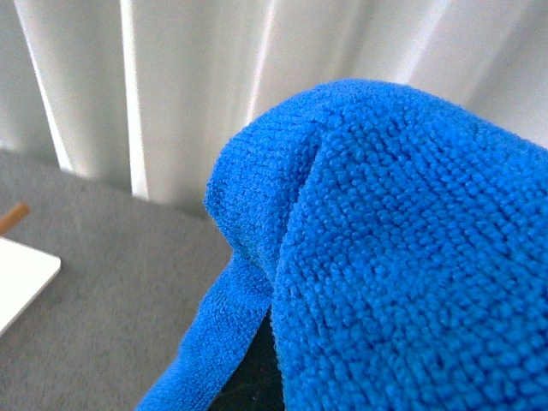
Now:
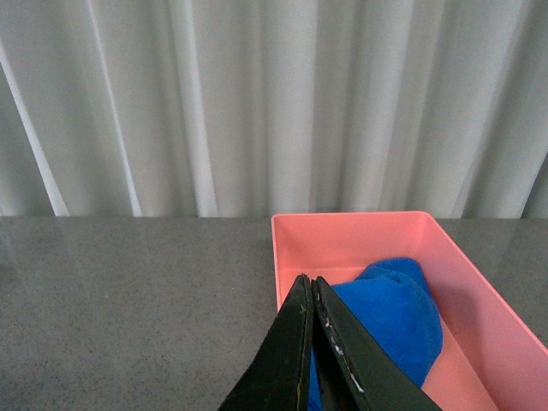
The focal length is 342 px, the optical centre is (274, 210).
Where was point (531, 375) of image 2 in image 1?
out of view
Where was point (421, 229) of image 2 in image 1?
out of view
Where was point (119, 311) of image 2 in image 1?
out of view
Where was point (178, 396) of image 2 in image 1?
out of view
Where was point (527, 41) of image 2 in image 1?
out of view
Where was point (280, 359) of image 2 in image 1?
on the gripper
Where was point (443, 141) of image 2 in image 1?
out of view
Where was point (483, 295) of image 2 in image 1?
out of view
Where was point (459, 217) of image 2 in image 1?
out of view
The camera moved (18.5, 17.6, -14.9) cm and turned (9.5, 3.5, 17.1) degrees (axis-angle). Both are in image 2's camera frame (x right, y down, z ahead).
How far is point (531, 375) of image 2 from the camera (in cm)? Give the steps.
Same point in image 1: out of view, so can't triangulate
Estimated depth ~ 32.0 cm
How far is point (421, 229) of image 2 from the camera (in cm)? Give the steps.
Same point in image 1: out of view, so can't triangulate
Estimated depth ~ 52.1 cm
